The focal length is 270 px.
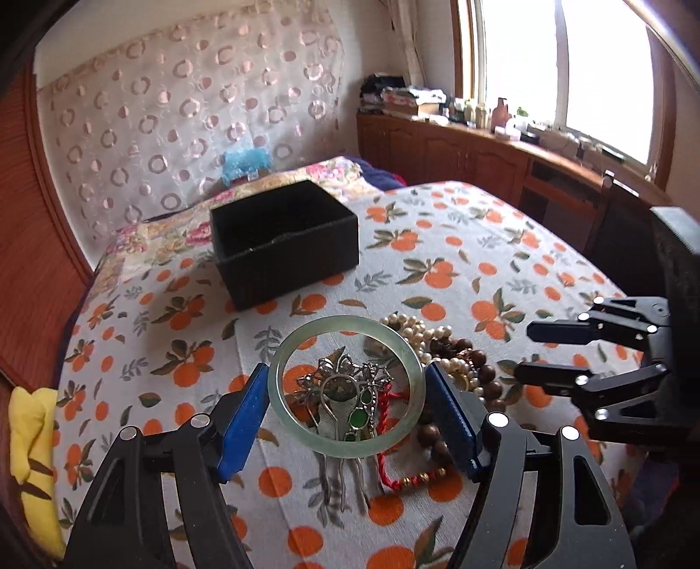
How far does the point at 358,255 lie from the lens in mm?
283

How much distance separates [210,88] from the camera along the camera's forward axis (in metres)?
1.25

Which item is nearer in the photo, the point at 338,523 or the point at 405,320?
the point at 338,523

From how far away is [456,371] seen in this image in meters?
0.17

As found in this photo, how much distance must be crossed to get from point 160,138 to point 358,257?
1.96 metres

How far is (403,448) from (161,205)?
2.16m

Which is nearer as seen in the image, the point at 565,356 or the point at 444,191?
the point at 565,356

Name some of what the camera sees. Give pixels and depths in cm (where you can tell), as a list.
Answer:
- pale green bangle (345,385)
- black box (284,240): 20.9 cm

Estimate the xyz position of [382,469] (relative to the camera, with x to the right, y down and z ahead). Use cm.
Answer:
(1.9, 9.9, 13.1)

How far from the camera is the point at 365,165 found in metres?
1.35

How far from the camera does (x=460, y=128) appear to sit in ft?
3.98

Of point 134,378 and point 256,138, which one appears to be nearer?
point 134,378

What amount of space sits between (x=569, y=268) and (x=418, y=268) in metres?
0.21

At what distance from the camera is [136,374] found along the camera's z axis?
0.594 feet

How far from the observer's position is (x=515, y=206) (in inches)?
43.76

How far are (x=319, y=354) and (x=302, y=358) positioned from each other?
1.3 centimetres

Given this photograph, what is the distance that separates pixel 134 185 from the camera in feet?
4.42

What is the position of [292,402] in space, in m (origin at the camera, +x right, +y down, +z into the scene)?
(-0.038, 0.071, 0.169)
